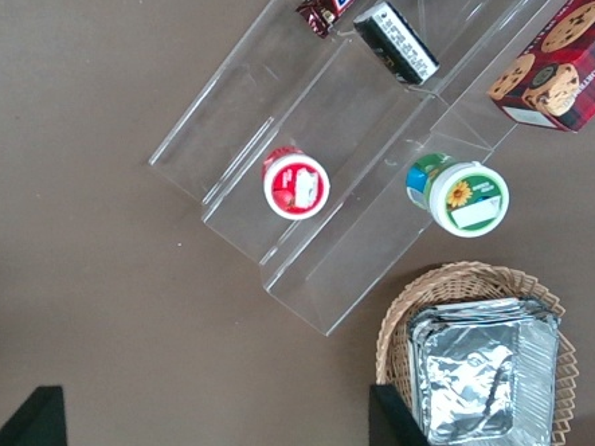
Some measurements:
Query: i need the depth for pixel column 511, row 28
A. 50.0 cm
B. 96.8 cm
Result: A.
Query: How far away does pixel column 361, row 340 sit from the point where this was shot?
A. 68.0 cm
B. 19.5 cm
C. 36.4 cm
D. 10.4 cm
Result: A.
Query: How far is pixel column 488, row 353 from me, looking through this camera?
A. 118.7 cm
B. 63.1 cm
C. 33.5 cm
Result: B.
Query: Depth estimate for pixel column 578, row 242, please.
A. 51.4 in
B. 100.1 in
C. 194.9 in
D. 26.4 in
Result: D.
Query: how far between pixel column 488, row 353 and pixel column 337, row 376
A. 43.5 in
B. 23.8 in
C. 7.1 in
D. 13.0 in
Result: C.
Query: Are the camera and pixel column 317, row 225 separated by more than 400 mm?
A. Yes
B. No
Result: A.
